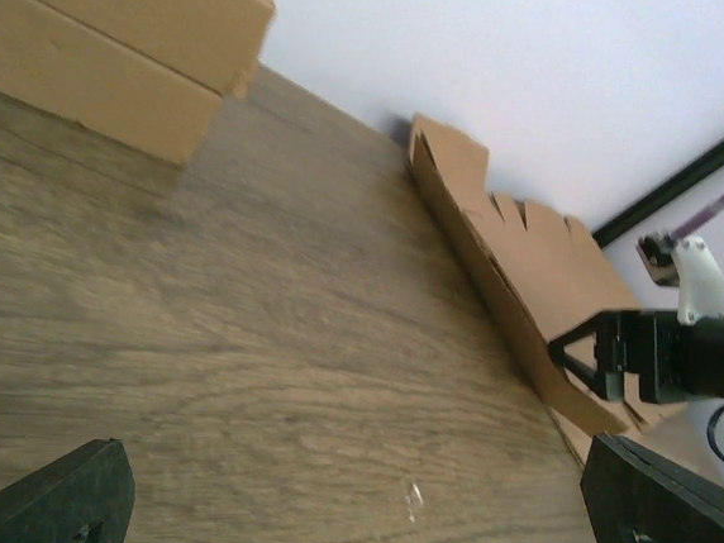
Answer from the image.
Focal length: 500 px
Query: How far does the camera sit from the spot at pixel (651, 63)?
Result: 0.679 metres.
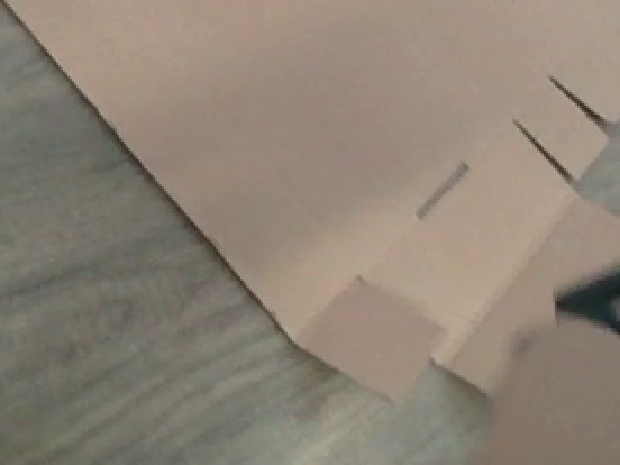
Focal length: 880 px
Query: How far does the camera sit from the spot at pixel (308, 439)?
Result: 0.434 metres.
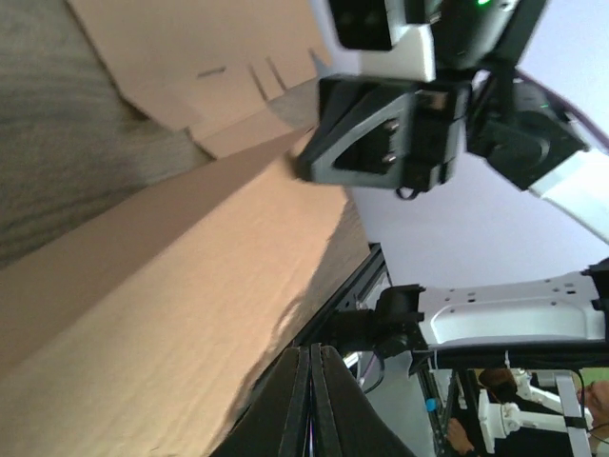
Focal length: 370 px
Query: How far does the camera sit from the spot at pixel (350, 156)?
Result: 0.250 metres.
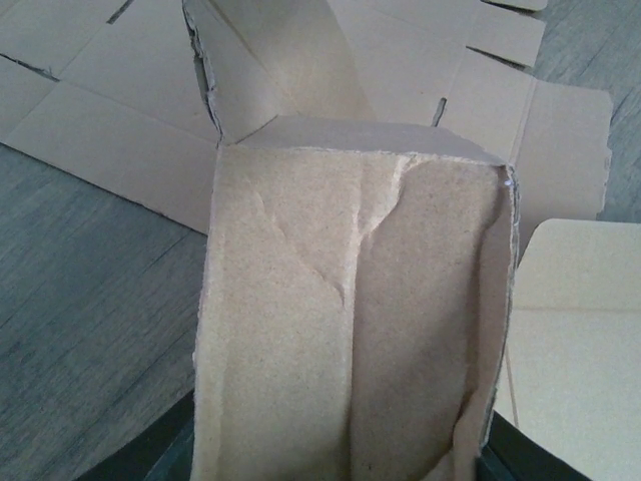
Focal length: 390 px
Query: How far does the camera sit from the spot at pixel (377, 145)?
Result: 0.075 metres.
